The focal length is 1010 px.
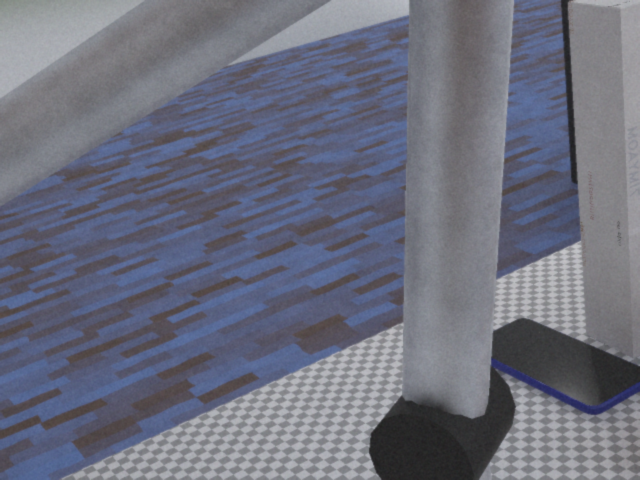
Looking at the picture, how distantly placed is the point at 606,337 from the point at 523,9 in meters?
5.20

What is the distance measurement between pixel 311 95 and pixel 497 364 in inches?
154.12

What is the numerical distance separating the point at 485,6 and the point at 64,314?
98.57 inches

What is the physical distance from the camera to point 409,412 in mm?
560

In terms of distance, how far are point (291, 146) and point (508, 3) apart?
352.3 centimetres

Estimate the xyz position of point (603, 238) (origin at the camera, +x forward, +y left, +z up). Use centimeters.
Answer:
(81.9, -22.9, 0.1)

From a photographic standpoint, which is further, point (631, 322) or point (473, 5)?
point (631, 322)

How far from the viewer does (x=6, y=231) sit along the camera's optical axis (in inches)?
139.62

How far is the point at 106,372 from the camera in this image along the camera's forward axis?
8.084 feet

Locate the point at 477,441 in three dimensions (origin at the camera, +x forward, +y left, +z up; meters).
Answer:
(0.561, -0.087, -0.112)

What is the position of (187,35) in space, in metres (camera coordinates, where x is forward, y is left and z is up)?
(0.488, 0.064, 0.098)

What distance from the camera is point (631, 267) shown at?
801 millimetres

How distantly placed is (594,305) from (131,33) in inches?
20.03

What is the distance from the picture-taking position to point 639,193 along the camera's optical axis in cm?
78.3

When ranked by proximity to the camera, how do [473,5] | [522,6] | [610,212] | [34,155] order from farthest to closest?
[522,6], [610,212], [34,155], [473,5]

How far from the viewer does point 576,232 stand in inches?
110.74

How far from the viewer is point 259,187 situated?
3.58 meters

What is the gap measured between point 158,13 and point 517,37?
4864 mm

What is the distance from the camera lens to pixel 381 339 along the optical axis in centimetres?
92.8

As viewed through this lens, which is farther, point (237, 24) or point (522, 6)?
point (522, 6)

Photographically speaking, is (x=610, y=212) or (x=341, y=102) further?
(x=341, y=102)

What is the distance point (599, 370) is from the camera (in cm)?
80.9

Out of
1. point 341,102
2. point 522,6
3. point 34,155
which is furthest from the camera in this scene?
point 522,6
